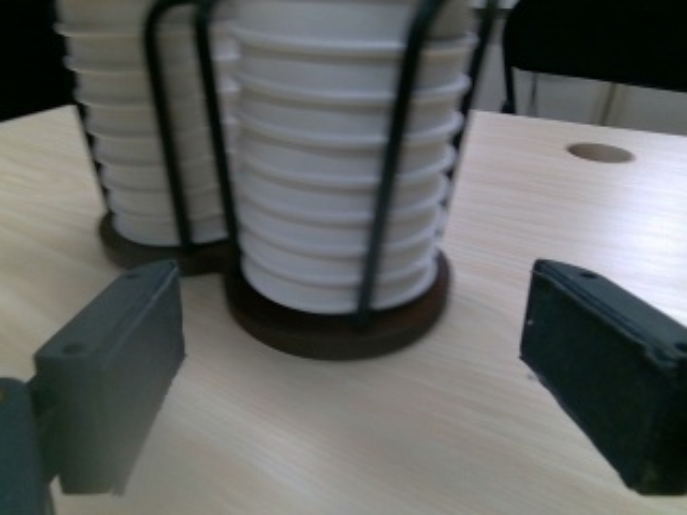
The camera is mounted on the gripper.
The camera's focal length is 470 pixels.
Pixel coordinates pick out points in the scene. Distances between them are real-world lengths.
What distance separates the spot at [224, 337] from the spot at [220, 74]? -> Approx. 111 millimetres
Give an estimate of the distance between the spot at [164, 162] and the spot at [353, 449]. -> Approx. 146 millimetres
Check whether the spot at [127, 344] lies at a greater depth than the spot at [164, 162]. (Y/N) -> N
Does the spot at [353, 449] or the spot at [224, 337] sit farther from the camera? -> The spot at [224, 337]
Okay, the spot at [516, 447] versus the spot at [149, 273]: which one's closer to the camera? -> The spot at [149, 273]
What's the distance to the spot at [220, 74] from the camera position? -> Approx. 191 millimetres
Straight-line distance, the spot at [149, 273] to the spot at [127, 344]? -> Approx. 23 millimetres
